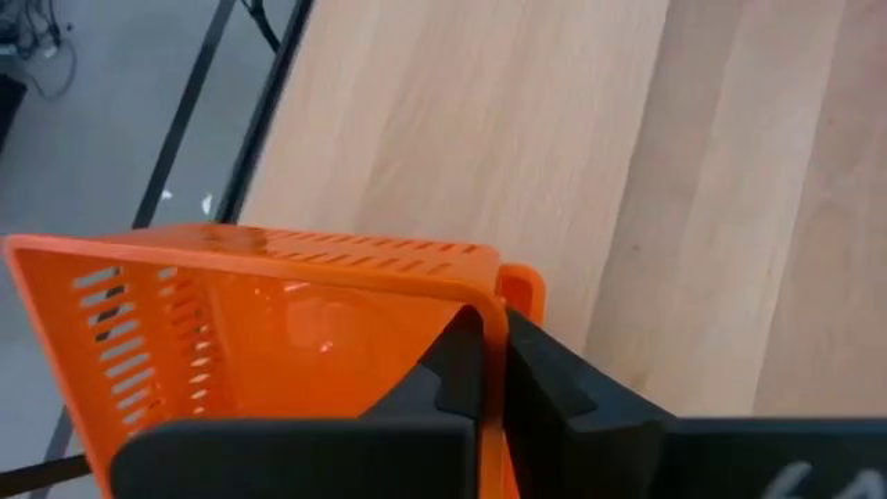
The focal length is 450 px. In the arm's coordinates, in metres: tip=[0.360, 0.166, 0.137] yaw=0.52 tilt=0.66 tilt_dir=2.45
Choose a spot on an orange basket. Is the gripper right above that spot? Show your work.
Orange basket: at (196, 318)
Spot straight below the gripper: (535, 354)
Error right in the picture ≈ -0.124 m
Error up in the picture ≈ 0.010 m
Picture right, in the arm's axes = (cos(yaw), sin(yaw)) = (cos(0.52), sin(0.52)) = (0.868, 0.497)
Picture up, in the arm's axes = (-sin(yaw), cos(yaw)) = (-0.497, 0.868)
Move = error right * picture right + error up * picture up = -0.124 * (0.868, 0.497) + 0.010 * (-0.497, 0.868) = (-0.113, -0.053) m
New position = tip + move = (0.360, 0.166) + (-0.113, -0.053) = (0.247, 0.113) m
Length of the move = sqrt((-0.113)^2 + (-0.053)^2) = 0.125 m
Lined up (within 0.02 m)? 0.125 >= 0.02, so no
